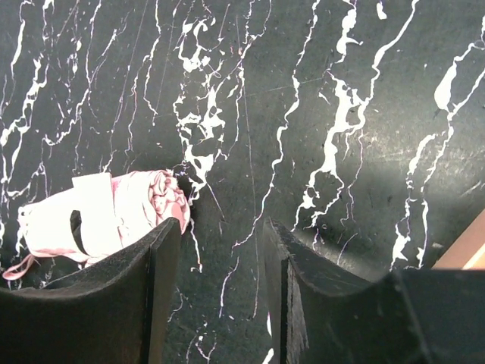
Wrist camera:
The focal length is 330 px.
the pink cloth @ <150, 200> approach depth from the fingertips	5.6 cm.
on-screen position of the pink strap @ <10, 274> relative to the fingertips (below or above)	Below.
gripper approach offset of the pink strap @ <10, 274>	8.2 cm.
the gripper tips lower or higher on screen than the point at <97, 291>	Higher.
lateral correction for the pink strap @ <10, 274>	Left.
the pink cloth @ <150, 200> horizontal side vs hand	Left.
